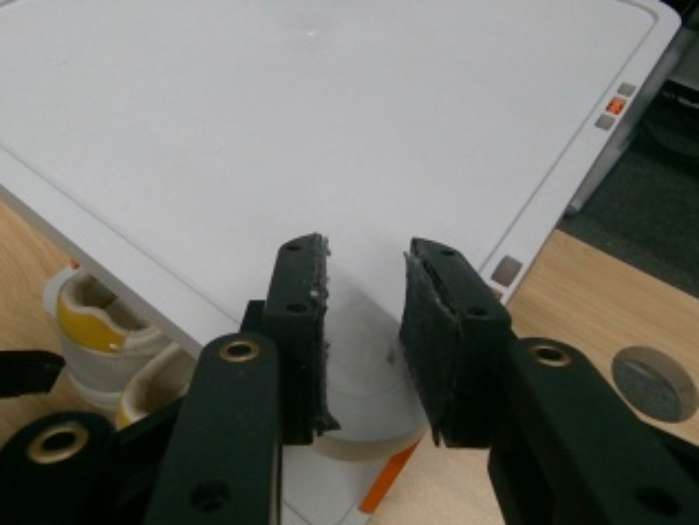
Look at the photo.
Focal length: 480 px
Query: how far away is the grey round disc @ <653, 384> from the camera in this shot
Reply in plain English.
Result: I'd say 30.7cm.
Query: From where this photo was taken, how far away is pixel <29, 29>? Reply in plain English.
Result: 18.5cm.
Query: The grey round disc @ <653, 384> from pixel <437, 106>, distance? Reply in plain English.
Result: Looks like 24.7cm.
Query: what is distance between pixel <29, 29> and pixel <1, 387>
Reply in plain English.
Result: Just about 15.8cm.
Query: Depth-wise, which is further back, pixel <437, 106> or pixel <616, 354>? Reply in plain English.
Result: Pixel <616, 354>, I'd say.
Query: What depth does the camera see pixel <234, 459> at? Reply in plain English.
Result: About 4.9cm.
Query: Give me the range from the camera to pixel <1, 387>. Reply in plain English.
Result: Somewhere near 21.4cm.
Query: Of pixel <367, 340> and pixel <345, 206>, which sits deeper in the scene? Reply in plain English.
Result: Pixel <345, 206> sits farther back.
